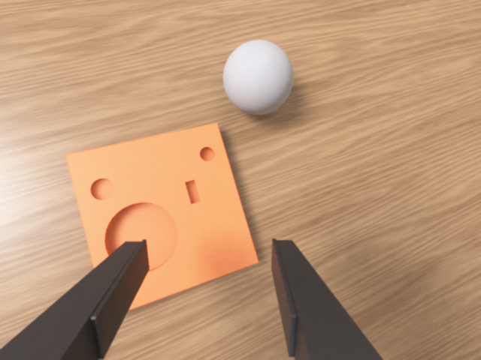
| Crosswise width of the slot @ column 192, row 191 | 0.5 cm |
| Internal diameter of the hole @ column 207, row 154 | 0.8 cm |
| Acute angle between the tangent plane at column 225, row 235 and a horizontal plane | 0 deg |
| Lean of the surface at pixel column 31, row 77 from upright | 90 deg |
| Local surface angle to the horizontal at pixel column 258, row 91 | 49 deg |
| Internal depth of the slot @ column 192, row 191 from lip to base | 0.4 cm |
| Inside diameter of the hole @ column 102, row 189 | 1.1 cm |
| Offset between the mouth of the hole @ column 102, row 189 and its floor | 0.3 cm |
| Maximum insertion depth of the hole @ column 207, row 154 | 0.5 cm |
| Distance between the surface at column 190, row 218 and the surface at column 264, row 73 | 8.4 cm |
